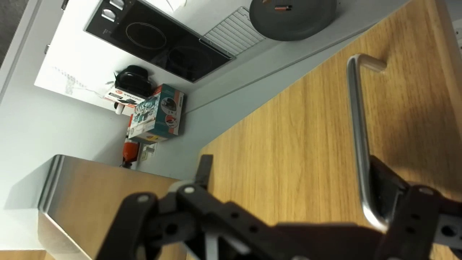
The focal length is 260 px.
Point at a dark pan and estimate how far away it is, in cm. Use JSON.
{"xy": [292, 18], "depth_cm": 84.1}
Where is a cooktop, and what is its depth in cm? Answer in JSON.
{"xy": [158, 40], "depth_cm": 100.1}
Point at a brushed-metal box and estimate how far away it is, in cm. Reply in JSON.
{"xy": [108, 195], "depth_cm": 42.0}
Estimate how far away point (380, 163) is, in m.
0.139
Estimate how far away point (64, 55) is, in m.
1.151
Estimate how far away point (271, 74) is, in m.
0.993
